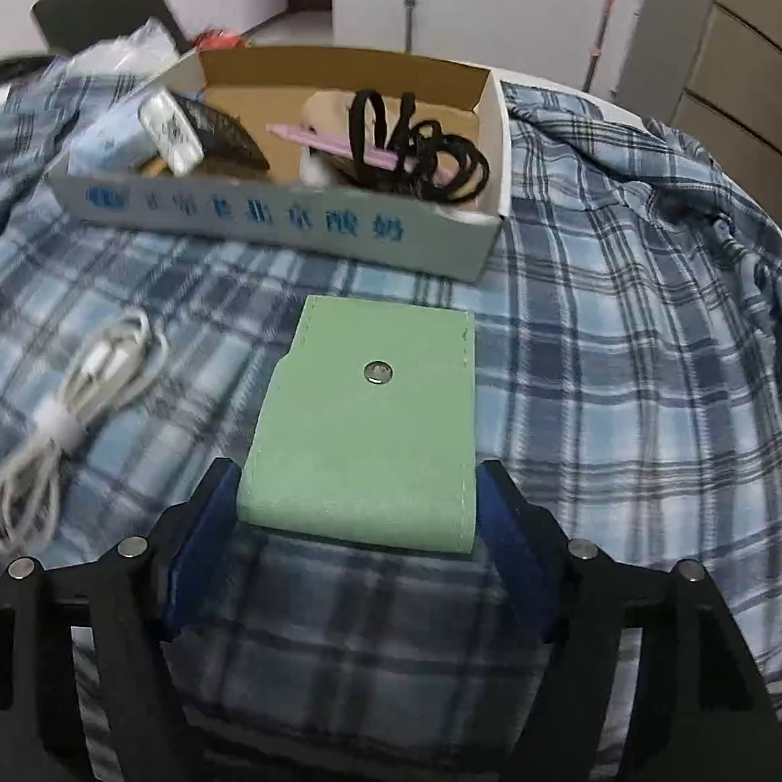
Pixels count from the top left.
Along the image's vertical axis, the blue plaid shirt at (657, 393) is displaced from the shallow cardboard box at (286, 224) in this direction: down.
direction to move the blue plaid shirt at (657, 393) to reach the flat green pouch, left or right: left
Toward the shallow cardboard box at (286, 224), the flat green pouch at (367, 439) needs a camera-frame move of 1.3 in to the left, 3.3 in up and 1.8 in forward.
